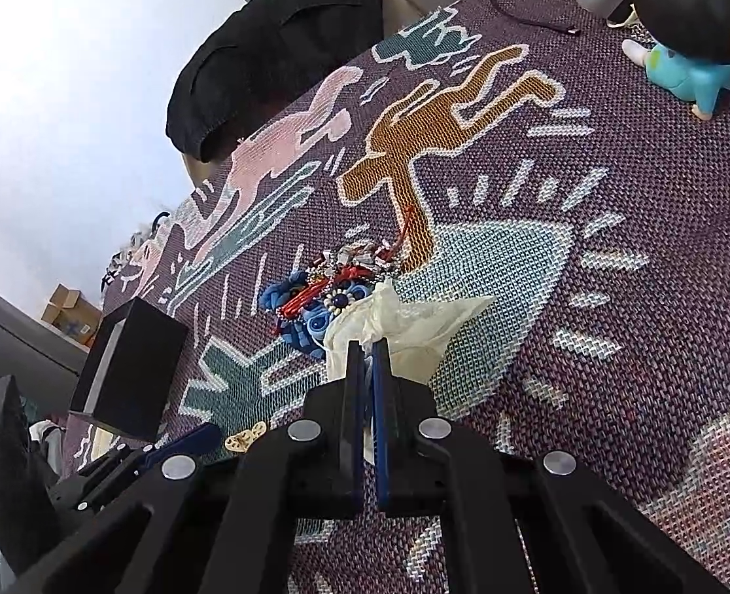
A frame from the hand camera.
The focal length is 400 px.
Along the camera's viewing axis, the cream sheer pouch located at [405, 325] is 15.2cm out.
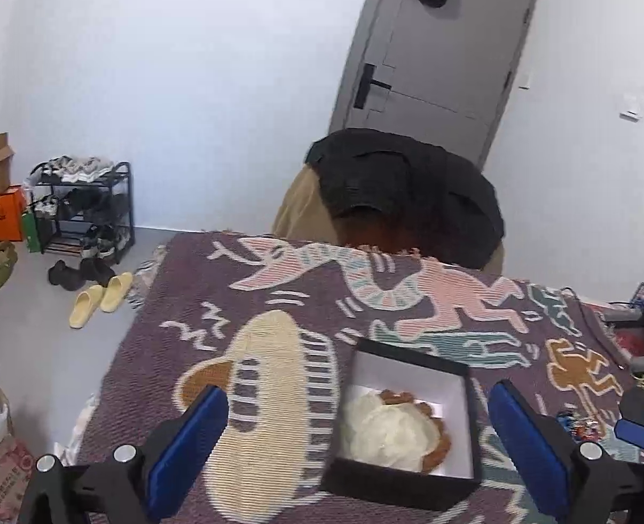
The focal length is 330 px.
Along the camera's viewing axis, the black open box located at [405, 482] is 16.8cm out.
